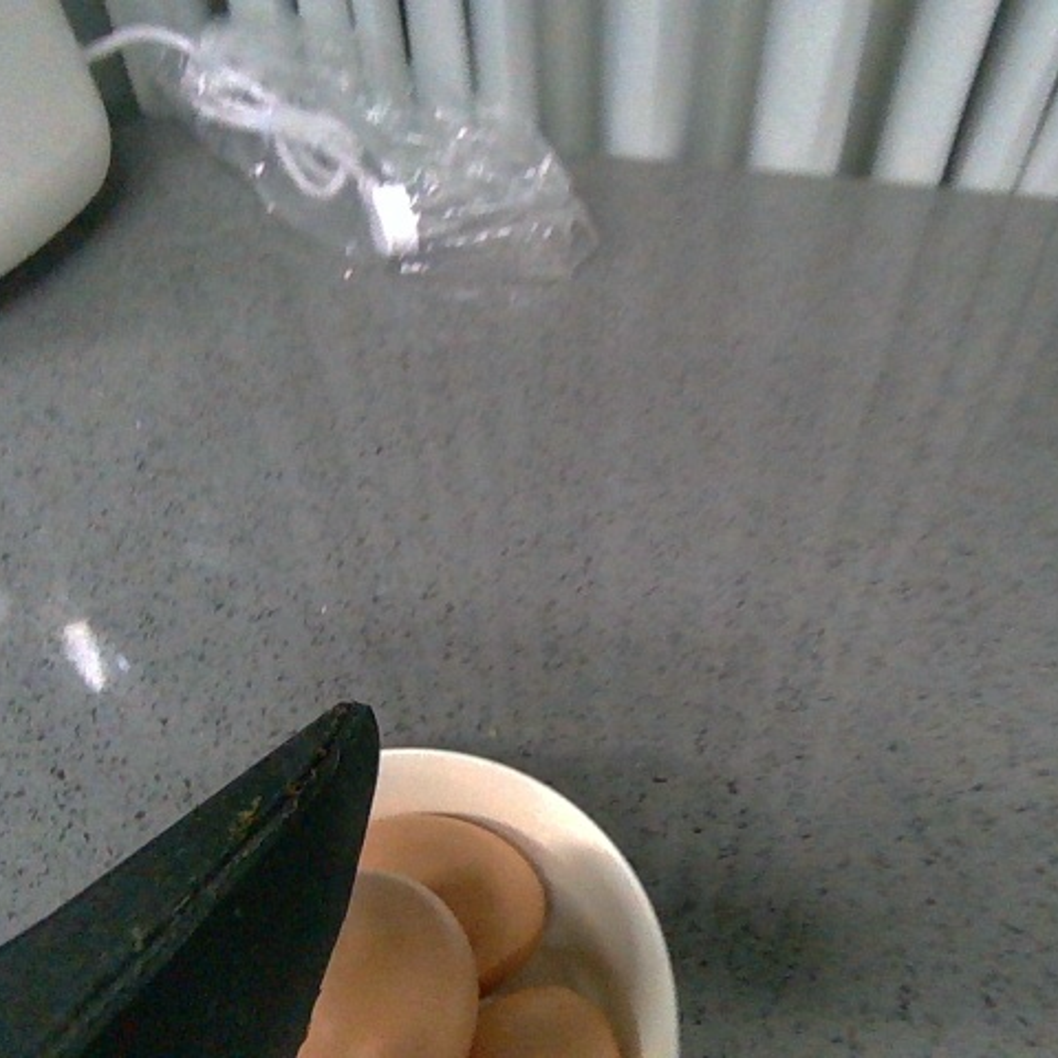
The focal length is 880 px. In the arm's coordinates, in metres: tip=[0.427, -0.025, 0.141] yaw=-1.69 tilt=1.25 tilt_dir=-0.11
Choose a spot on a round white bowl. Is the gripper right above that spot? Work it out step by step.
Round white bowl: pixel (600, 948)
Where the gripper would land: (697, 1020)
Error right in the picture ~ -0.020 m
Error up in the picture ~ 0.006 m
Picture right, in the arm's axes = (cos(yaw), sin(yaw)) = (cos(-1.69), sin(-1.69)) = (-0.119, -0.993)
Picture up, in the arm's axes = (-sin(yaw), cos(yaw)) = (0.993, -0.119)
Move = error right * picture right + error up * picture up = -0.020 * (-0.119, -0.993) + 0.006 * (0.993, -0.119) = (0.008, 0.019) m
Target = tip + move = (0.427, -0.025) + (0.008, 0.019) = (0.435, -0.006) m
Distance to move = sqrt(0.008**2 + 0.019**2) = 0.021 m
Lined up (within 0.02 m)? 0.021 >= 0.02, so no
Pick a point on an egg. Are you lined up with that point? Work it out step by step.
Egg: pixel (468, 865)
Where the gripper would land: (697, 1020)
Error right in the picture ~ -0.047 m
Error up in the picture ~ 0.019 m
Picture right, in the arm's axes = (cos(yaw), sin(yaw)) = (cos(-1.69), sin(-1.69)) = (-0.119, -0.993)
Picture up, in the arm's axes = (-sin(yaw), cos(yaw)) = (0.993, -0.119)
Move = error right * picture right + error up * picture up = -0.047 * (-0.119, -0.993) + 0.019 * (0.993, -0.119) = (0.024, 0.044) m
Target = tip + move = (0.427, -0.025) + (0.024, 0.044) = (0.451, 0.019) m
Distance to move = sqrt(0.024**2 + 0.044**2) = 0.050 m
Lined up (within 0.02 m)? 0.050 >= 0.02, so no
